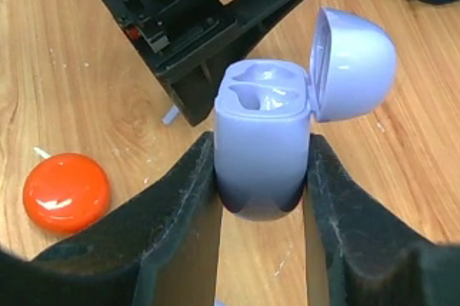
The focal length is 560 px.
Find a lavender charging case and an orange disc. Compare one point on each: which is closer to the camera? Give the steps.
Lavender charging case: at (269, 99), depth ~ 12.3 cm
Orange disc: at (66, 192), depth ~ 32.6 cm
Depths: 12.3 < 32.6
Answer: lavender charging case
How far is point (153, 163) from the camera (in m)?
0.375
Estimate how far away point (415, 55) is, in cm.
50.6
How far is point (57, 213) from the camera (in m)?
0.319
